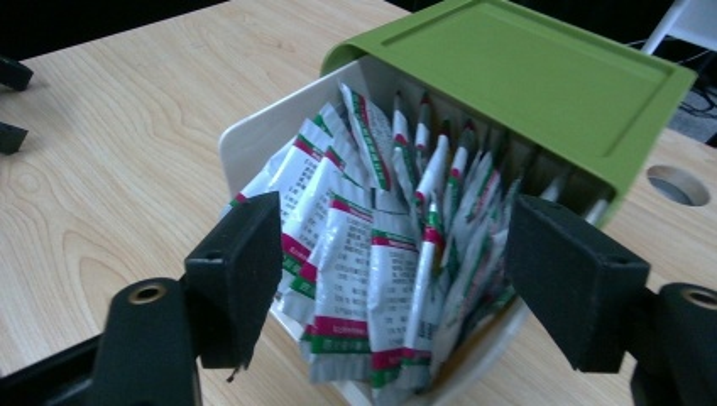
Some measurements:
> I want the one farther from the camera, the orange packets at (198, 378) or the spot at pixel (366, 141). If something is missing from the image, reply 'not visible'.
not visible
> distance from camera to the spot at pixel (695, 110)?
Approximately 145.7cm.
